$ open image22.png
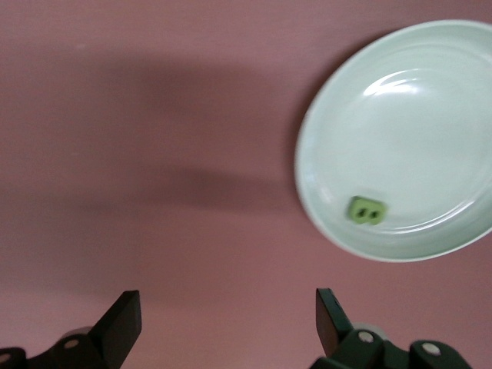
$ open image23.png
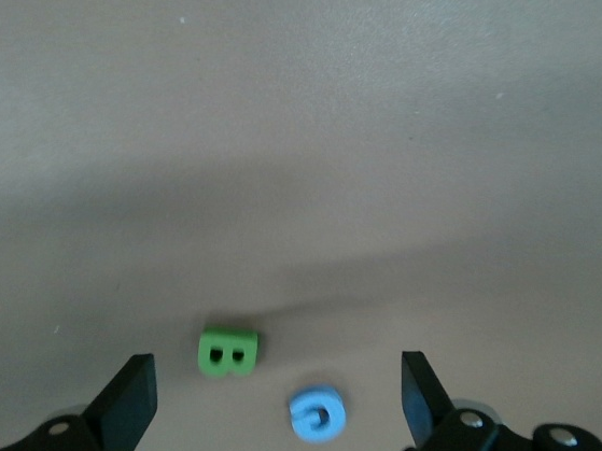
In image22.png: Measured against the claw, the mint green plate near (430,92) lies right.
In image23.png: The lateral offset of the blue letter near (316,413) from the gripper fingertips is 1.8 centimetres to the right.
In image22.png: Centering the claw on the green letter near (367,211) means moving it 12.0 centimetres to the right and 2.4 centimetres up.
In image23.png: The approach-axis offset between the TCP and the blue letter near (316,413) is 6.5 centimetres.
